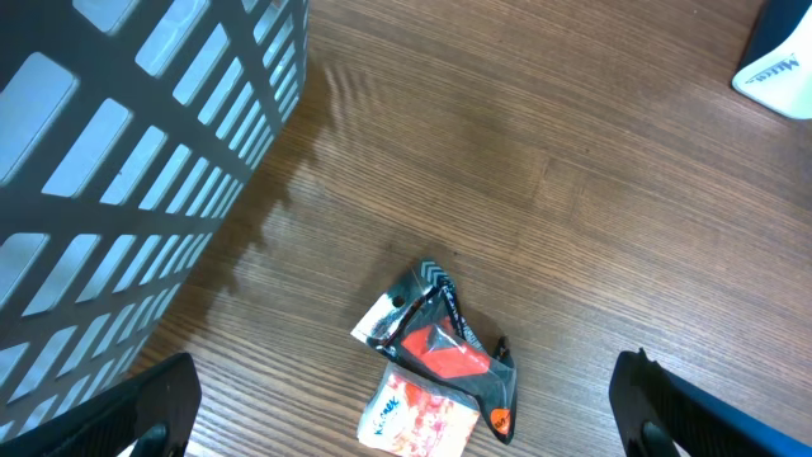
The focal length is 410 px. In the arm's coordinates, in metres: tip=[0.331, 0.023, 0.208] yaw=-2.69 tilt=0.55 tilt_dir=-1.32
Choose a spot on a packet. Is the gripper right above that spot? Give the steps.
Packet: pixel (412, 328)
Spot straight below the gripper: (368, 295)
Gap right in the image ≈ 0.032 m
Gap up in the image ≈ -0.022 m
Image right, in the arm's axes = (cos(yaw), sin(yaw)) = (cos(-2.69), sin(-2.69)) = (-0.900, -0.436)
Image up, in the arm's axes = (-sin(yaw), cos(yaw)) = (0.436, -0.900)
Move = gap right × image right + gap up × image up = 0.032 × (-0.900, -0.436) + (-0.022) × (0.436, -0.900) = (-0.038, 0.006) m
Target = tip + move = (0.331, 0.023) + (-0.038, 0.006) = (0.293, 0.029) m
Length of the move = √((-0.038)² + 0.006²) = 0.038 m
Lined up (within 0.02 m)? 0.038 ≥ 0.02, so no
